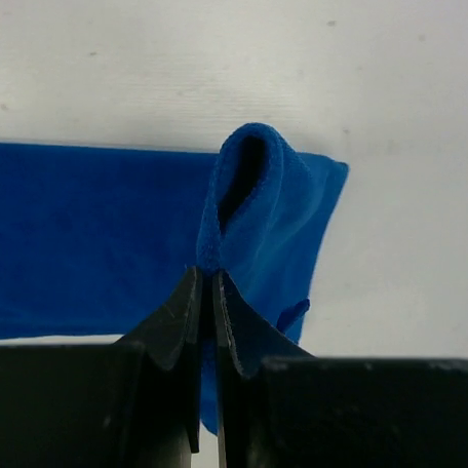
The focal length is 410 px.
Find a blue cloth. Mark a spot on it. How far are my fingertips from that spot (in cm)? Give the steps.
Where the fingertips would meet: pixel (207, 276), depth: about 14.9 cm
Blue cloth: pixel (5, 241), depth: about 30.0 cm
Forward = object depth - fingertip depth = 30.0 - 14.9 = 15.1 cm
Right of the fingertips: about -15.3 cm
Down from the fingertips: about -0.8 cm
Total distance = sqrt(forward^2 + right^2 + down^2) = sqrt(15.1^2 + (-15.3)^2 + (-0.8)^2) = 21.5 cm
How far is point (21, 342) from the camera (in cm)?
32.6
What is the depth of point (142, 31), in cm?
28.3
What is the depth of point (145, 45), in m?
0.286
